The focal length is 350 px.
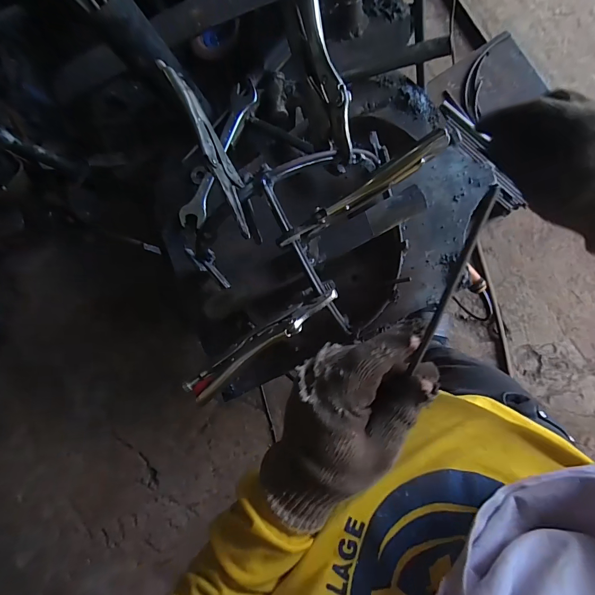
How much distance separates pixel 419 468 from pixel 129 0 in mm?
497

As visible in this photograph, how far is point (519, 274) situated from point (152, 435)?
145.5cm

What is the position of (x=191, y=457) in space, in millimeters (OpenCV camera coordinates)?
(-411, 618, 1372)

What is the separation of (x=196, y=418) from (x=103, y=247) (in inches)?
30.15

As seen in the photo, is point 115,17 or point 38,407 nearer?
point 115,17

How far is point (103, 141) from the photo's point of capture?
2.026 feet

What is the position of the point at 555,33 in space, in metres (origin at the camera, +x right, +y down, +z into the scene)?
(0.864, -0.886, 1.189)

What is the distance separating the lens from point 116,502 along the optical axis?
1.39 meters

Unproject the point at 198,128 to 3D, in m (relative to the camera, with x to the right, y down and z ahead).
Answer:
(-0.099, -0.168, 0.354)

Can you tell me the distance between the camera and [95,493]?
1411mm

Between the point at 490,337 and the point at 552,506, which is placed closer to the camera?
the point at 552,506

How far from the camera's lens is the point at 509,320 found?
46.83 inches

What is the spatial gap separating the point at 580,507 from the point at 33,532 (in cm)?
198.3

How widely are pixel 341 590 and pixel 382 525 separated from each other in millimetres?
50

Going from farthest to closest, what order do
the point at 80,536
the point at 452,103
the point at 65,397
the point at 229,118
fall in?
the point at 65,397 → the point at 80,536 → the point at 452,103 → the point at 229,118

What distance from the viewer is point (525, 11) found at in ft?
3.98

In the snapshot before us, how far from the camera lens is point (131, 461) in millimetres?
1377

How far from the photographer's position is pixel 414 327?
0.24 meters

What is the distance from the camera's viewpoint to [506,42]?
2.335ft

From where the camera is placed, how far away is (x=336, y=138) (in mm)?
362

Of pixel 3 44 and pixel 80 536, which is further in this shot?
pixel 80 536

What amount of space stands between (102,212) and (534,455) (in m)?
1.51

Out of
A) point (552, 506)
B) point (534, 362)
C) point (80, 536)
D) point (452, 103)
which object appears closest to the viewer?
point (552, 506)
